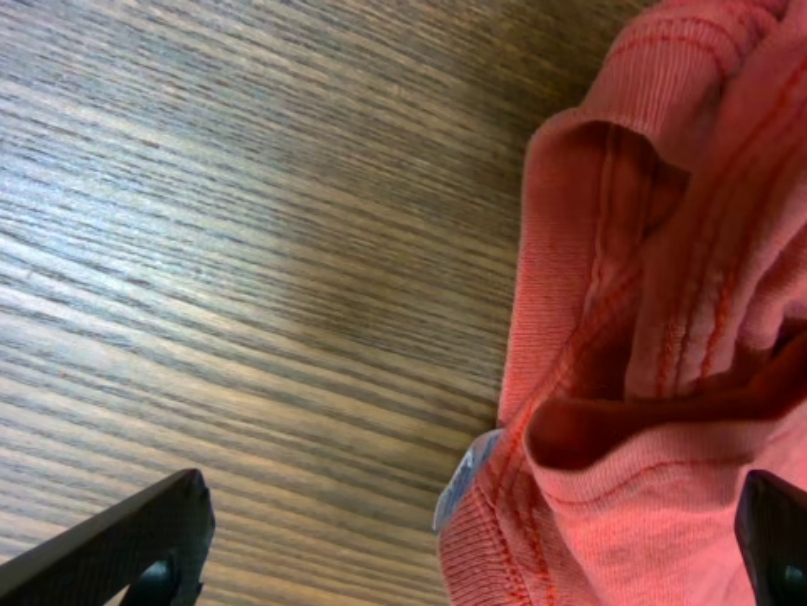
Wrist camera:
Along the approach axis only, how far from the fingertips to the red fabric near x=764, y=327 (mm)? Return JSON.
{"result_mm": 17}
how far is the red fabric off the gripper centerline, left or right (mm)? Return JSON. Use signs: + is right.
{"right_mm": 53}
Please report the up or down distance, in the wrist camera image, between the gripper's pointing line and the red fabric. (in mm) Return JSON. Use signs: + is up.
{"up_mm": 25}
